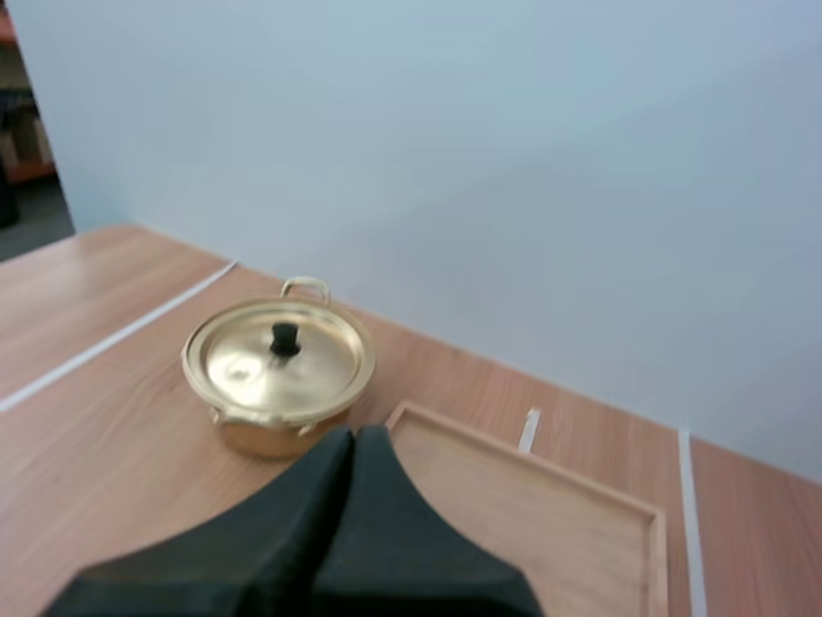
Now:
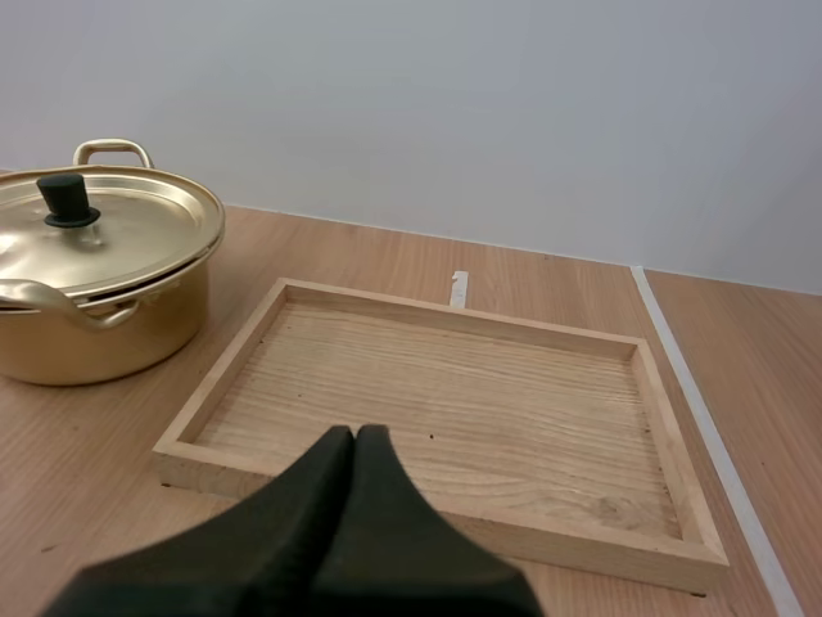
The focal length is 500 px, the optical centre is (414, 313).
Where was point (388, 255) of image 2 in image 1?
[481, 383]
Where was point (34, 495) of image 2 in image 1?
hidden
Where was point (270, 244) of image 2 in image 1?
[395, 357]
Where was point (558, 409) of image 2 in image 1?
[582, 553]
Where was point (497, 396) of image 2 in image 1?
[539, 532]
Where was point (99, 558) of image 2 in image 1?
hidden
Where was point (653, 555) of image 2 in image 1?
out of view
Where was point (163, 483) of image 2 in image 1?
hidden
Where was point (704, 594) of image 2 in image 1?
out of view
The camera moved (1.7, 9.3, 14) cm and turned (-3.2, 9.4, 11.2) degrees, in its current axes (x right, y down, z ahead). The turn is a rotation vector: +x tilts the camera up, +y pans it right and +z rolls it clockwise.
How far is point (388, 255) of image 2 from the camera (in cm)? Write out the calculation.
Match in image 1: (481, 383)
Lens distortion: small
Corrected for the turn = (481, 383) rotated by (3.2, -9.4, -11.2) degrees = (408, 348)
Shift in y = 348 - 255 = 93 px
Pixels from centre = 348 - 313 = 35 px
Depth = (focal length · move down - pixels from centre · move ahead) / shift = (500 · 9.3 - 35 · 14) / 93 = (4650 - 490) / 93 = 4160 / 93 = 44.7 cm
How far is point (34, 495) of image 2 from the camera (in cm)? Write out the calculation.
Match in image 1: hidden, so can't triangulate
Estimated depth ≈ 23.1 cm
